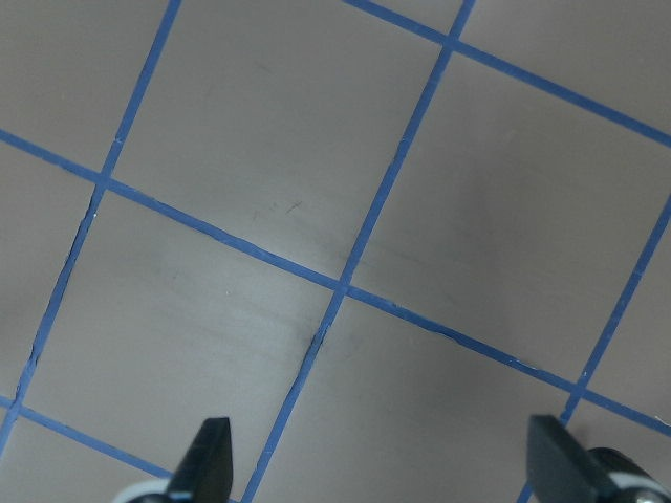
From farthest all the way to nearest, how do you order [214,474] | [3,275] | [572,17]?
[3,275]
[572,17]
[214,474]

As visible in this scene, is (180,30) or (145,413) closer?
(180,30)

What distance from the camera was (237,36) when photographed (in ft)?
1.43

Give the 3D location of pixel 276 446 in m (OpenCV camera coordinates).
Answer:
(-0.061, 0.188, 0.465)

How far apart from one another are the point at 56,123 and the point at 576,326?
1.690 feet

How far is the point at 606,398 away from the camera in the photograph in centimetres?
45.2

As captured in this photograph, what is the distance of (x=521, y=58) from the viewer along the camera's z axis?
16.93 inches

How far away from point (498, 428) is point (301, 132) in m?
0.33

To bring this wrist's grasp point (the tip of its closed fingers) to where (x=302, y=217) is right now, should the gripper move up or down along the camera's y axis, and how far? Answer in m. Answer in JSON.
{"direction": "up", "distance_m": 0.089}

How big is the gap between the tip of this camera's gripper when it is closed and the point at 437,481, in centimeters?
35.3

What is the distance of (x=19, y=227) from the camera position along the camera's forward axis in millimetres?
454

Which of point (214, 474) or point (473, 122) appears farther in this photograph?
point (473, 122)

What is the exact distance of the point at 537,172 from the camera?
1.436 ft

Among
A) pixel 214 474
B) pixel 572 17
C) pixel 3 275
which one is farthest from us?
pixel 3 275

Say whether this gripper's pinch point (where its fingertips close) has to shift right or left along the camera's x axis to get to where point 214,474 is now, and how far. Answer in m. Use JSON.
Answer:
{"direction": "left", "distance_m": 0.045}

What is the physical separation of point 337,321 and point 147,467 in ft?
0.77

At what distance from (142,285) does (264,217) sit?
13.3cm

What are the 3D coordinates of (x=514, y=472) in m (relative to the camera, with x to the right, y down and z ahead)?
(0.166, 0.211, 0.460)

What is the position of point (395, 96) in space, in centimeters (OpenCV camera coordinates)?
(5.0, -13.8, 43.6)

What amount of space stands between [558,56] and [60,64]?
1.473ft

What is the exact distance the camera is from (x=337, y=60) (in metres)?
0.43

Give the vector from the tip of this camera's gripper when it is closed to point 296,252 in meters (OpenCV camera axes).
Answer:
(-0.052, -0.057, 0.289)

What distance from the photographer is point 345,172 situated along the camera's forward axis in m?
0.44

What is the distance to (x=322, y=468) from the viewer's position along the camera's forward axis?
18.31 inches

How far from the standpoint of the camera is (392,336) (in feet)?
1.49

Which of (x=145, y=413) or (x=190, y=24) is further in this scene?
(x=145, y=413)

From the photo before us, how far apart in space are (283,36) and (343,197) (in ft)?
0.50
